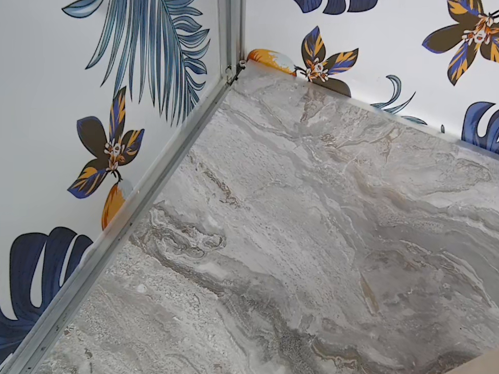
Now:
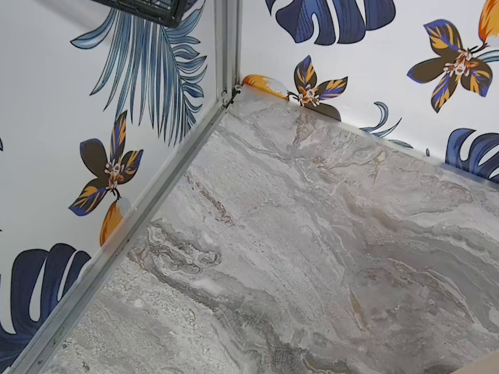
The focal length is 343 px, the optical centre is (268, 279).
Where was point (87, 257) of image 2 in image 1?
[88, 241]
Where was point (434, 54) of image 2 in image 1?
[452, 21]
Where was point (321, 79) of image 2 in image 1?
[330, 52]
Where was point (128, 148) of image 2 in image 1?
[128, 127]
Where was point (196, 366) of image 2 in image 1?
[201, 352]
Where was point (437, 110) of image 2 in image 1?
[454, 82]
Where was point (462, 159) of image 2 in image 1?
[479, 135]
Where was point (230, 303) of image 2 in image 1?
[235, 287]
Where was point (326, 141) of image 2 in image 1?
[335, 118]
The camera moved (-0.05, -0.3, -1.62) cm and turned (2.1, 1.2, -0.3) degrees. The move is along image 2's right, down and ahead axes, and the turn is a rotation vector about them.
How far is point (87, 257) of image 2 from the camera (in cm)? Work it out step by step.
Same point in image 1: (88, 241)
Lens distortion: small
With the camera's turn undone = (88, 241) rotated by (-2.1, -1.2, 0.3) degrees = (80, 252)
Parallax in x = 80 - 87 = -7 px, too small to triangulate
Depth: about 44.8 cm
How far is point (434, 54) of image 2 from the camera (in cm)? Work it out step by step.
Same point in image 1: (452, 21)
Lens distortion: small, but non-square pixels can throw off triangulation
Depth: about 47.5 cm
